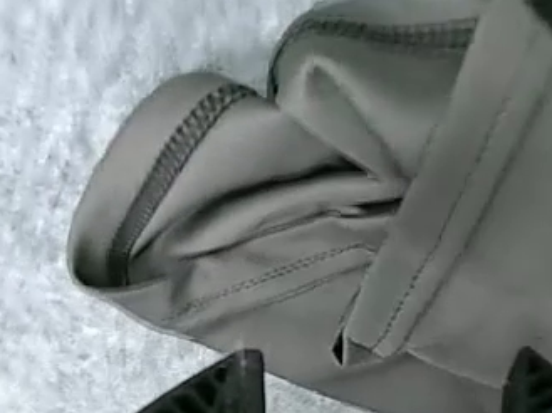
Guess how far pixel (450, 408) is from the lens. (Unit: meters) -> 0.227 m
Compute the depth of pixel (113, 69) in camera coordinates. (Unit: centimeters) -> 19.1 cm
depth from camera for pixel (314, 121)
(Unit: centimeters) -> 17.1 cm
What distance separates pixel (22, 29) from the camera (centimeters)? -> 18.7 cm
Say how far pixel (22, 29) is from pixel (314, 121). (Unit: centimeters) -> 7.5 cm
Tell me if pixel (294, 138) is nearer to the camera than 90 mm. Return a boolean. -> false
